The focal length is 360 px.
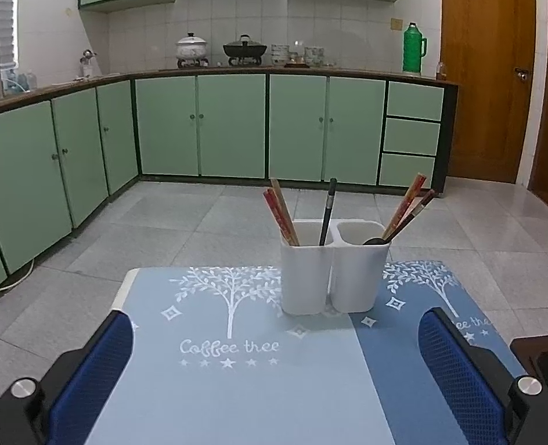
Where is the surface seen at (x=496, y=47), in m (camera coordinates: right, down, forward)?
(1.784, -1.382, 2.191)

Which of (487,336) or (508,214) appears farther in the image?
(508,214)

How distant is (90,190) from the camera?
1852 millimetres

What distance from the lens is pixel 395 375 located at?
1.337 feet

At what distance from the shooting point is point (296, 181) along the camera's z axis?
2.37 metres

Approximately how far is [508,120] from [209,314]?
299.0 cm

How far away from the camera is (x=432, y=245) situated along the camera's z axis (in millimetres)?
1722

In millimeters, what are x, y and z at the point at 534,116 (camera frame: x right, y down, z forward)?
(2204, -868, 2314)

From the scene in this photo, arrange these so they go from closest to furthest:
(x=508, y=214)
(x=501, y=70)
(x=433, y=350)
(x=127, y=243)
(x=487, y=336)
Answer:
(x=433, y=350), (x=487, y=336), (x=127, y=243), (x=508, y=214), (x=501, y=70)

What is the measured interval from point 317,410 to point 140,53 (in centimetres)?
300.1

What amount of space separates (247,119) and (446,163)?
53.05 inches

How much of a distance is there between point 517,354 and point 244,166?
6.503 ft

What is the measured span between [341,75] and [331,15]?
715 mm

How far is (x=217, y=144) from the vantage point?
7.628ft

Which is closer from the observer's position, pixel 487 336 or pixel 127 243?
pixel 487 336

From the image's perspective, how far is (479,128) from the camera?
8.247 ft

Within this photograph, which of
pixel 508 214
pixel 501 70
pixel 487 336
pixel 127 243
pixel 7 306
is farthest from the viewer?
pixel 501 70

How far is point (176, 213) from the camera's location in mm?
2025

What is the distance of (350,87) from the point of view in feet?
6.68

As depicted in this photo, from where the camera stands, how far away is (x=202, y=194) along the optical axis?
2.27 m

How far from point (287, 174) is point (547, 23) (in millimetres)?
2538

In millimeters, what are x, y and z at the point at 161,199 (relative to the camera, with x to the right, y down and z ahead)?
(-723, -146, 2214)

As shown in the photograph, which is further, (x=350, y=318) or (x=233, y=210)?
(x=233, y=210)
